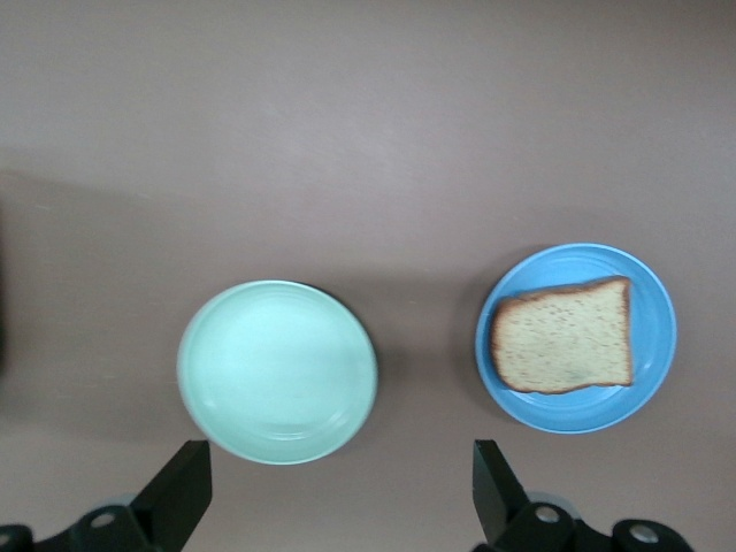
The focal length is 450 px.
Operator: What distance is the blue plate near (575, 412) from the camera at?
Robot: 0.465 metres
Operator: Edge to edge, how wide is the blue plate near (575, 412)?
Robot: 0.203 metres
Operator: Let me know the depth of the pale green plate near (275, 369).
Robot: 0.472 metres
